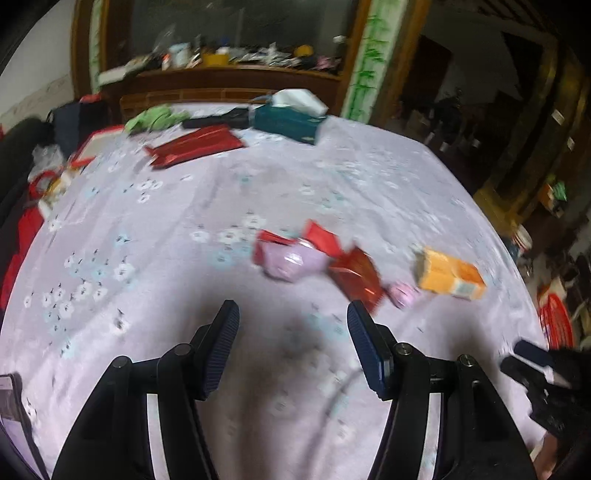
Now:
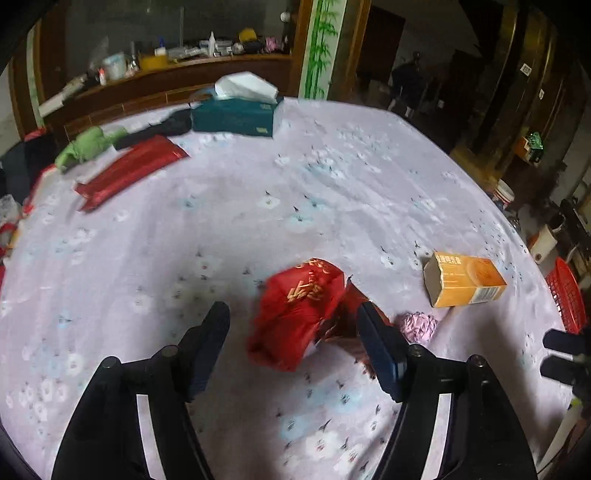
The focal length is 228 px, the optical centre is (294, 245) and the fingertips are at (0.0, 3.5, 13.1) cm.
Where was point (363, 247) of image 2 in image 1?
[370, 234]
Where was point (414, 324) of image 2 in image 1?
[400, 289]
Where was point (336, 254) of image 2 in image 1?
[349, 234]
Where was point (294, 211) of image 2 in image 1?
[323, 200]
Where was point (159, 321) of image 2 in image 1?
[212, 249]
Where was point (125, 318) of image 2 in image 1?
[183, 243]
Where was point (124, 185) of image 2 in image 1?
[192, 155]
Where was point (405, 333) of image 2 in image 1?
[392, 293]
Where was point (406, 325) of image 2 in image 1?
[394, 287]
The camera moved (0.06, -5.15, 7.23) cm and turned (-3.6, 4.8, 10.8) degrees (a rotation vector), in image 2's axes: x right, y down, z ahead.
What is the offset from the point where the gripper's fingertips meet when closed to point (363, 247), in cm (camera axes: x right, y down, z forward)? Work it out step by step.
Match in image 1: (370, 234)
Lens distortion: small
With the camera's turn undone = (370, 234) rotated by (3.6, -4.8, -10.8) degrees = (345, 208)
Disparity in y = 208 - 247 = -39 px
Pixels from centre = 208 - 245 = -37 px
Depth = (focal length · move down - pixels from centre · move ahead) / disparity = (228 · (-5.15) - (-37) · 7.23) / (-39) = (-1174.2 - (-267.51)) / (-39) = -906.69 / (-39) = 23.2 cm
Right of the camera ≈ 7.3 cm
Down from the camera ≈ 0.2 cm
Offset = (right, down, depth) - fingertips = (7.3, 0.2, 23.2) - (0.0, 3.5, 13.1) = (7.3, -3.3, 10.1) cm
Is that point where the fingertips would close? no
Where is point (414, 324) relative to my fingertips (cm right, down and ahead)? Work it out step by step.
Match in image 1: (400, 289)
Lens distortion: too large to triangulate
Depth by eye ≈ 15.5 cm
Right of the camera ≈ 9.5 cm
Down from the camera ≈ 6.2 cm
Offset = (right, down, depth) - fingertips = (9.5, 6.2, 15.5) - (0.0, 3.5, 13.1) = (9.5, 2.7, 2.4) cm
Is that point where the fingertips would close? no
